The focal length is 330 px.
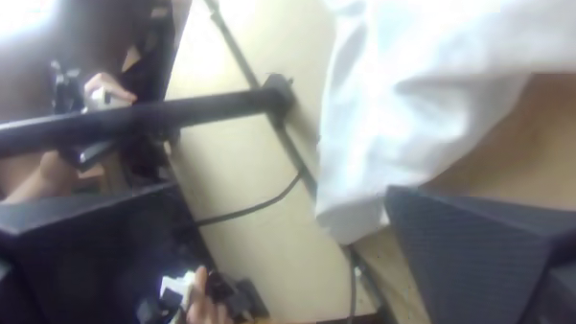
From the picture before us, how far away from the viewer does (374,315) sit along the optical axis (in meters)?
0.320

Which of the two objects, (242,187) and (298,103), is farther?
(242,187)

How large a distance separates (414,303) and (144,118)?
11.62 inches

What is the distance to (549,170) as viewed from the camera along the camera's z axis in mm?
162

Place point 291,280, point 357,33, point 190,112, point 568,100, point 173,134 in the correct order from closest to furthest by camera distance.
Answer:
point 568,100 → point 357,33 → point 190,112 → point 291,280 → point 173,134

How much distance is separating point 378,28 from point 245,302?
1.626ft

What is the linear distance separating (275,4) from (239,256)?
409 mm

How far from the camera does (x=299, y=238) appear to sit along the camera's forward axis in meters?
0.394

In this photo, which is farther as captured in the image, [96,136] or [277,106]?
[277,106]

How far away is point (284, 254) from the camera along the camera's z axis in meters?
0.431

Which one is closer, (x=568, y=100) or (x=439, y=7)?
(x=568, y=100)

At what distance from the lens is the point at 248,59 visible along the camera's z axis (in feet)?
1.263

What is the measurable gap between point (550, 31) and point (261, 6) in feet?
0.971

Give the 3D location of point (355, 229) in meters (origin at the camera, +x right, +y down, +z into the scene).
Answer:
(0.059, 0.061, 0.285)

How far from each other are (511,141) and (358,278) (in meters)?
0.208

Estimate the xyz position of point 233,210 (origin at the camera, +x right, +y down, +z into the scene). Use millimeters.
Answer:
(-86, 78, 518)

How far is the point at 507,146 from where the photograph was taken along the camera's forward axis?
183 mm

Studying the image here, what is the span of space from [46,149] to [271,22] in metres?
0.259

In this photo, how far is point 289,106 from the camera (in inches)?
13.56

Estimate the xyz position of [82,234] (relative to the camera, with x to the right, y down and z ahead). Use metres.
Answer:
(-0.042, 0.017, 0.058)

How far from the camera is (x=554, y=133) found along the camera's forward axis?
0.507 ft

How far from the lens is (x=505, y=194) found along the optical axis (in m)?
0.191

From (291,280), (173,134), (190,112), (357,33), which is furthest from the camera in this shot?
(173,134)
